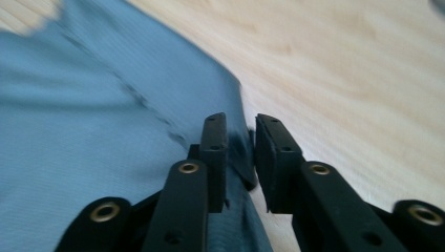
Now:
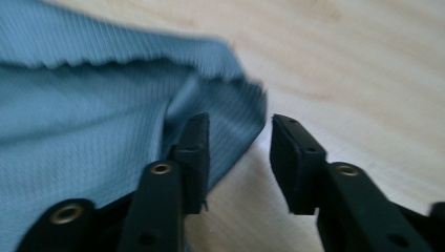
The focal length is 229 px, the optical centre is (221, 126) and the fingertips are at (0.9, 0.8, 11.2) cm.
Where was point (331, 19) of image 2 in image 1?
[369, 36]
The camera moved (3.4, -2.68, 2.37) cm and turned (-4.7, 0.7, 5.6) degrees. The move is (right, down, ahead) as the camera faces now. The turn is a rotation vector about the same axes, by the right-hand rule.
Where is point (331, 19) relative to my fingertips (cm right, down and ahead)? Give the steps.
Same point in image 1: (369, 36)
Lens distortion: small
Without the rotation = (369, 36) rotated by (4.7, -0.7, -5.6) degrees = (360, 0)
Parallax in x = 360 - 331 = 29 px
Pixels from centre = 360 - 221 = 139 px
Depth = (focal length · move right - pixels from centre · move ahead) / parallax = (229 · 3.4 - 139 · 2.37) / 29 = (778.6 - 329.43) / 29 = 449.17 / 29 = 15.5 cm
Right of the camera ≈ 7.5 cm
Down from the camera ≈ -7.4 cm
Offset = (right, down, depth) - fingertips = (7.5, -7.4, 15.5) - (0.9, 0.8, 11.2) = (6.6, -8.2, 4.3) cm
Between the fingers? no
